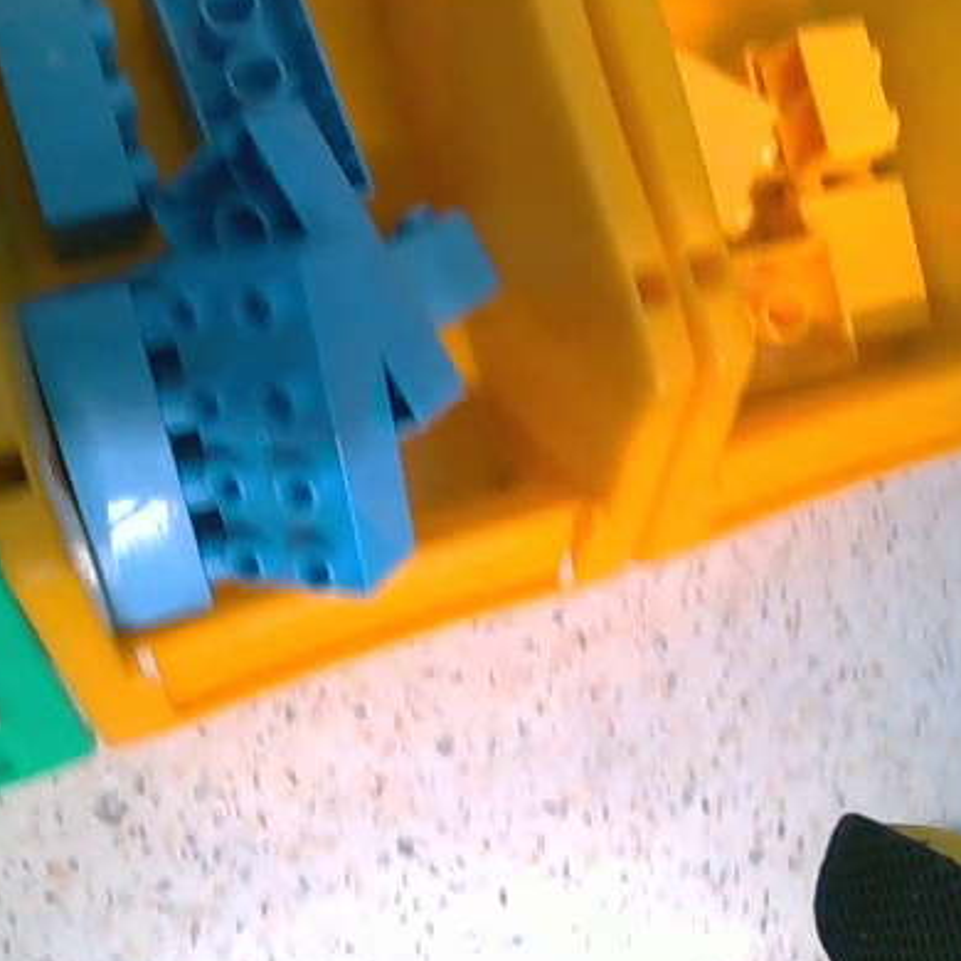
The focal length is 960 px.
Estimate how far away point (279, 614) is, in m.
0.186
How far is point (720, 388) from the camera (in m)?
0.172
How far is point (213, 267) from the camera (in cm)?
16.1
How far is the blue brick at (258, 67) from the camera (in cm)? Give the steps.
Actual size ≈ 3.1 cm
Opposite edges: (188, 94), (322, 44)
Apparent size = √((322 - 188)² + (94 - 44)²) = 143 px
Distance = focal length × actual size / apparent size = 960 × 3.1 / 143 = 20.8 cm
